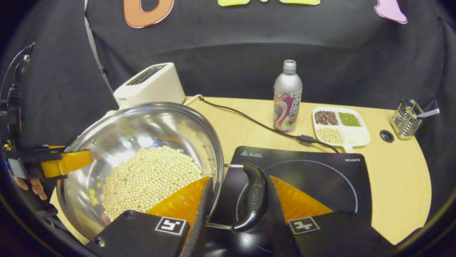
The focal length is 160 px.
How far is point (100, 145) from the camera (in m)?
0.203
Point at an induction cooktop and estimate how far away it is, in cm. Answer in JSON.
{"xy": [316, 178], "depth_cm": 23.5}
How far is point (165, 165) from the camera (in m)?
0.211
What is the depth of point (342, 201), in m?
0.183
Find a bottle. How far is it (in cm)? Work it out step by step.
Position in the image: (287, 103)
Edges: (273, 96), (300, 96)
Size in pixels = 300 - 273 = 27 px
Real size: about 6.1 cm
Depth = focal length * real size / size in pixels = 160 * 6.1 / 27 = 36.1 cm
